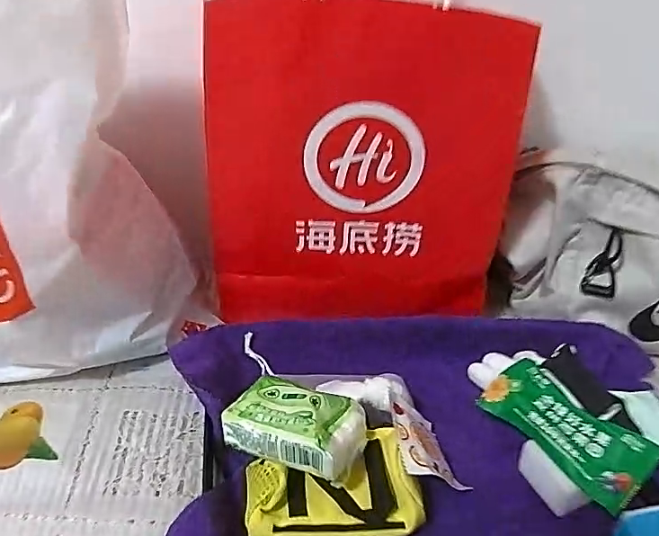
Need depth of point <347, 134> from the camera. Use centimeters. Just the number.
38.8
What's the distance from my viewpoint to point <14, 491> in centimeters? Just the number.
31.7
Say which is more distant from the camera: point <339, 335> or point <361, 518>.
point <339, 335>
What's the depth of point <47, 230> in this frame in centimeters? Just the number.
31.9
